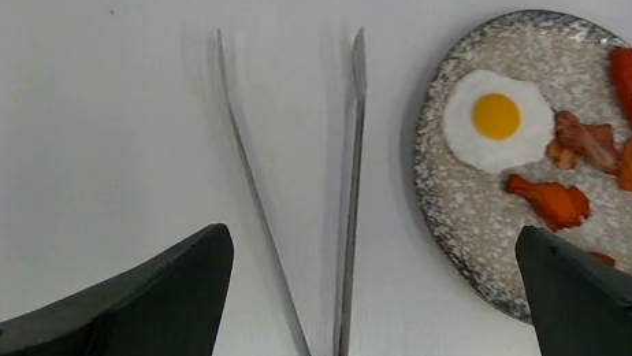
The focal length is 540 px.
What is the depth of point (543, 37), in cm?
47.8
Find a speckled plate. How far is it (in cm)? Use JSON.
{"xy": [557, 51], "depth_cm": 48.2}
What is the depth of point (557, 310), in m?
0.124
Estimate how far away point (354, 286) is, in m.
0.401
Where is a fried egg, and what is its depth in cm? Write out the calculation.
Pixel: (497, 114)
Edge pixels: (445, 109), (552, 138)
Size in the image = sqrt((552 - 445)^2 + (138 - 109)^2) = 111 px
True size ≈ 9.1 cm
Depth = focal length * true size / size in the image = 540 * 9.1 / 111 = 44.3 cm
